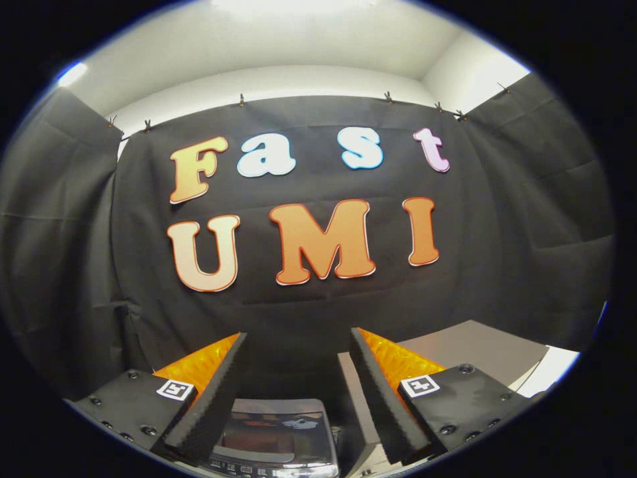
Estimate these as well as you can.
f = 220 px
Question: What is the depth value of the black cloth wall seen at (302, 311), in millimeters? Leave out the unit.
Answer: 774

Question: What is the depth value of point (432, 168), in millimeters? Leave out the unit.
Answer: 994

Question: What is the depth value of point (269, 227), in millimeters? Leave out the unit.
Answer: 825

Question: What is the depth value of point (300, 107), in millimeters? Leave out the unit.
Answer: 1028

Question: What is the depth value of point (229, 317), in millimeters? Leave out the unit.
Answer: 749

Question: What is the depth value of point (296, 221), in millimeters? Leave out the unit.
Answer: 835

